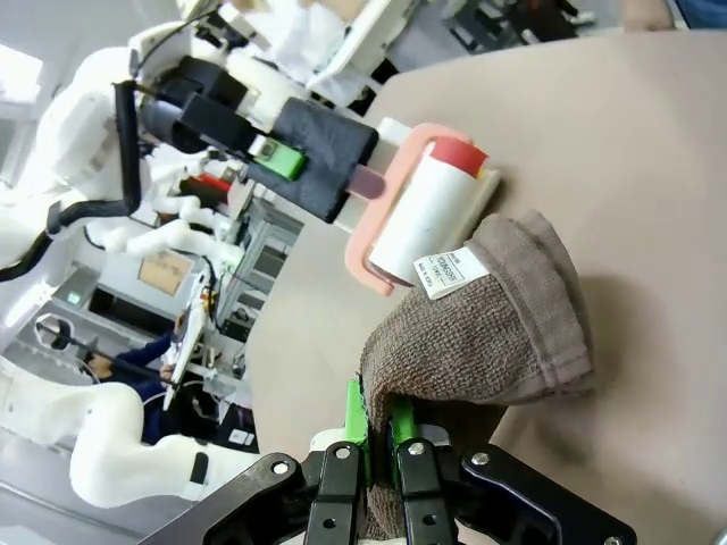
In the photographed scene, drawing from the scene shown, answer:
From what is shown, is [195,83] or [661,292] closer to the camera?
[661,292]

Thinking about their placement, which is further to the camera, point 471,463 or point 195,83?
point 195,83

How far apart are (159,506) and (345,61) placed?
367.6cm

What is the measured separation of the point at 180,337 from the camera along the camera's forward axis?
7.630 ft

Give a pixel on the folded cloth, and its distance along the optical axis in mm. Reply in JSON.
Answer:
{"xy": [490, 329], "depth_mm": 127}

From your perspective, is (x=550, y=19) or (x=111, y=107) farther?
(x=550, y=19)

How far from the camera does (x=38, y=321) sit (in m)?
1.645

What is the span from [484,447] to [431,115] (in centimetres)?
47.0

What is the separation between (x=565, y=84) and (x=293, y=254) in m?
0.564

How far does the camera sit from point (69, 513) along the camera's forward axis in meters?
2.296

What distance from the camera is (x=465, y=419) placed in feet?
0.496

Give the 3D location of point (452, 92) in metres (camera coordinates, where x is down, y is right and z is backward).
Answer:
(-0.231, 0.110, -0.468)

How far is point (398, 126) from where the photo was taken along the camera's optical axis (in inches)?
13.48

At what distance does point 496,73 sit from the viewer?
394mm

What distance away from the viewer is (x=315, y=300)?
1.868 ft

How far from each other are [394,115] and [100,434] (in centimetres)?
66.4

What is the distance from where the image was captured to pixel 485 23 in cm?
201.7

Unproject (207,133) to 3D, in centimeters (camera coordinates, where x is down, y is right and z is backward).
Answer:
(-12.3, -13.1, -31.6)
